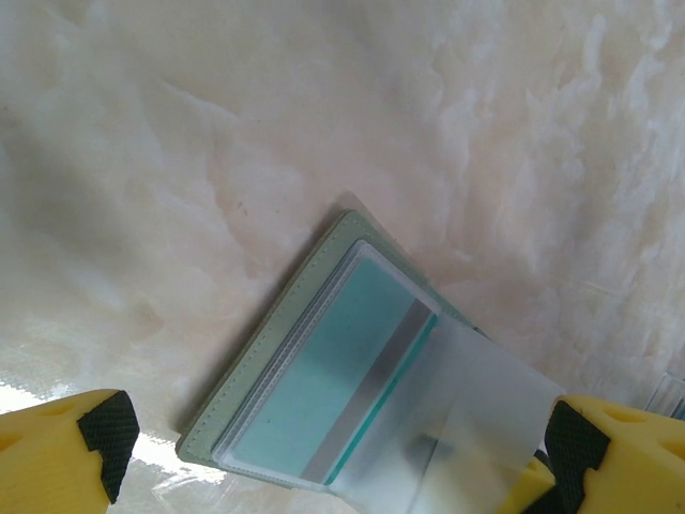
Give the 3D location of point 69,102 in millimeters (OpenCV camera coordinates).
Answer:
(-67, -40, 104)

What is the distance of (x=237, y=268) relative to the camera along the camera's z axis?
141 millimetres

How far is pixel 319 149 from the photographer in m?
0.143

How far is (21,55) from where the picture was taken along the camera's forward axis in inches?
3.83

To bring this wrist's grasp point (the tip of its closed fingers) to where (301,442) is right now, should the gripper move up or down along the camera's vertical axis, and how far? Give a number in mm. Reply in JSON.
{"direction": "down", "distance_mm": 36}

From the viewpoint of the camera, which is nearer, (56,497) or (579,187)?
(56,497)

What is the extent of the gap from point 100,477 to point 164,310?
0.057m

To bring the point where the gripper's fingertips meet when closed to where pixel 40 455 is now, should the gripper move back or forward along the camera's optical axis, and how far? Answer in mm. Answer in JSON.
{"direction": "back", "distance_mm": 27}

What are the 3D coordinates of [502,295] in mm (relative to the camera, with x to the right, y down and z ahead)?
(88, 18, 222)

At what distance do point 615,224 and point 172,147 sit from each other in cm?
26.5

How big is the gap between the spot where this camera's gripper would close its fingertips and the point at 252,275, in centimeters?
6.5

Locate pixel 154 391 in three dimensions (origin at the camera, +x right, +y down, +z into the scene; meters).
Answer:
(-0.060, 0.043, 0.138)

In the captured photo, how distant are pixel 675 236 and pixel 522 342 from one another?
0.578 feet

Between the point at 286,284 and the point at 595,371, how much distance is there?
275mm

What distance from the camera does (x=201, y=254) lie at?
13.3 centimetres

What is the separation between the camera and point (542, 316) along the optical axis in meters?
0.249

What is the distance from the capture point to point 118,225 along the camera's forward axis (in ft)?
0.388

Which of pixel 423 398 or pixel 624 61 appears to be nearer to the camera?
pixel 423 398

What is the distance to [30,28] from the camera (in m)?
0.097

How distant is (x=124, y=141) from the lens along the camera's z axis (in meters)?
0.113

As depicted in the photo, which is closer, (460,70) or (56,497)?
(56,497)

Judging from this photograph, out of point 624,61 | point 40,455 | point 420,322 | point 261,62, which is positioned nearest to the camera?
point 40,455

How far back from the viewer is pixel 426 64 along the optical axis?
0.155 m

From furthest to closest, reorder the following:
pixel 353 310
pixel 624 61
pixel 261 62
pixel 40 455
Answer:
pixel 624 61, pixel 353 310, pixel 261 62, pixel 40 455

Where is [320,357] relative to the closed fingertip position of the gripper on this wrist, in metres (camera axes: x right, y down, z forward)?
(-0.006, 0.001, 0.062)

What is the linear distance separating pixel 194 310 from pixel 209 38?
0.267 ft

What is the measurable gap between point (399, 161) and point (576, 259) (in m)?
0.153
